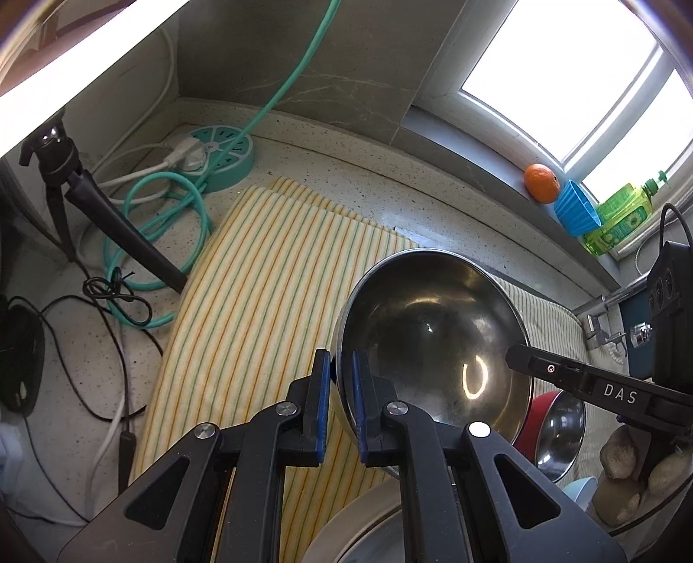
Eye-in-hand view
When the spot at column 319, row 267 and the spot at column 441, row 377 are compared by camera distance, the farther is the spot at column 319, row 267.
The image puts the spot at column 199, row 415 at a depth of 162 mm.
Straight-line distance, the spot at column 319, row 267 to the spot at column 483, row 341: 153 mm.
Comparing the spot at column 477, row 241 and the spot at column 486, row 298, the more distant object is the spot at column 477, row 241.
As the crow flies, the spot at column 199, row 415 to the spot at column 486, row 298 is 229 mm.
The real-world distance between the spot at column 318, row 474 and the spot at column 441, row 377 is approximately 118 mm.
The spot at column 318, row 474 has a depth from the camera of 168 mm.
